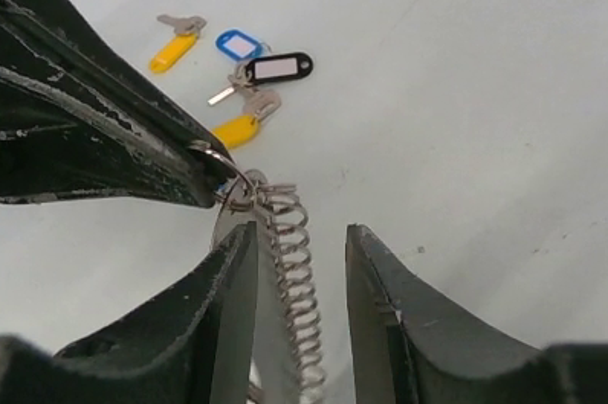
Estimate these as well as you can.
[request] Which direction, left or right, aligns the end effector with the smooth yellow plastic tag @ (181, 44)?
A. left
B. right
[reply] A
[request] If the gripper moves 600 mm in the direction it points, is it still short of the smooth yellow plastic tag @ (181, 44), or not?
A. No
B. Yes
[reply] A
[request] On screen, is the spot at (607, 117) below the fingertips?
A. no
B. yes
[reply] A
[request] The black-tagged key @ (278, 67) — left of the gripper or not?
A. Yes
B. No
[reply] A
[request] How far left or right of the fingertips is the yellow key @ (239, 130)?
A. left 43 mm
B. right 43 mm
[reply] A
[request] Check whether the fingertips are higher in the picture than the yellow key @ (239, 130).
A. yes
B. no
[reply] B
